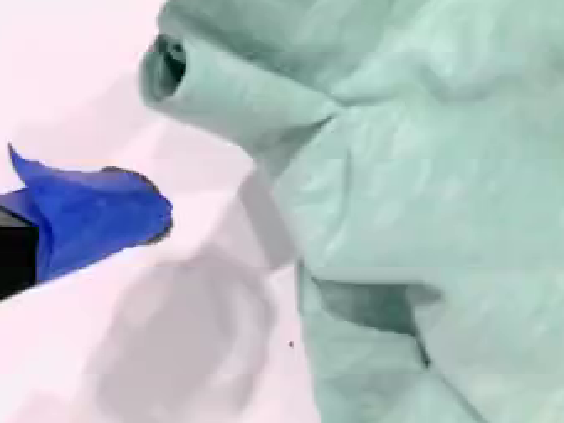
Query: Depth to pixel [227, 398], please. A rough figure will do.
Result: 18 cm.
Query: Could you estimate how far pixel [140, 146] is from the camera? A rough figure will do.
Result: 22 cm.
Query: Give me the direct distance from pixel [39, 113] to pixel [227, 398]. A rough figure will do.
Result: 13 cm.
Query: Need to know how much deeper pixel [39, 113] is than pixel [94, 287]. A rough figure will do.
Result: 4 cm.
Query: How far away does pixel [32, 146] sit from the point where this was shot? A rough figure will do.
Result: 24 cm.
